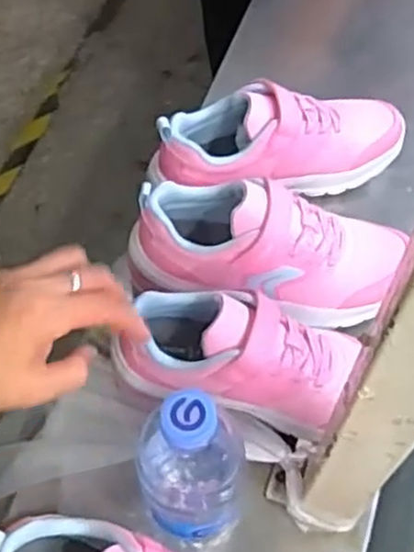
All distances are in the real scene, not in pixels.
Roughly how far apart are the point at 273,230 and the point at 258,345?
10.1 cm

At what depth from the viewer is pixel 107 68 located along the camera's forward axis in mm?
1859

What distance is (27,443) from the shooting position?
0.595m

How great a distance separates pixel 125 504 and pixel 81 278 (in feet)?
0.685

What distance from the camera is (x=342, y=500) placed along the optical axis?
0.506 meters

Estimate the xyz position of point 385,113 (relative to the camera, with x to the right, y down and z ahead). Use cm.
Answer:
(17.2, -15.7, 70.0)

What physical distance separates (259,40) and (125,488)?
0.563 m

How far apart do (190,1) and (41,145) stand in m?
0.585

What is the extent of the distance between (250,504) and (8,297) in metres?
0.273

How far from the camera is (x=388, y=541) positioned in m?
0.593

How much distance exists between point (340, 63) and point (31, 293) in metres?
0.600

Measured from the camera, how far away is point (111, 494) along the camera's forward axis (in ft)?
1.870

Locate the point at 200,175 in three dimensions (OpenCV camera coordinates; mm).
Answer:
(-6, -90, 651)

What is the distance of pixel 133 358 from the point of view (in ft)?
1.816

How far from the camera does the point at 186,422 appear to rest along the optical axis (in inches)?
15.80

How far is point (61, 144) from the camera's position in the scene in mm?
1746

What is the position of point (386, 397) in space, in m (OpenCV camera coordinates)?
(0.082, 0.055, 0.331)

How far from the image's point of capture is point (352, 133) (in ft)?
2.248
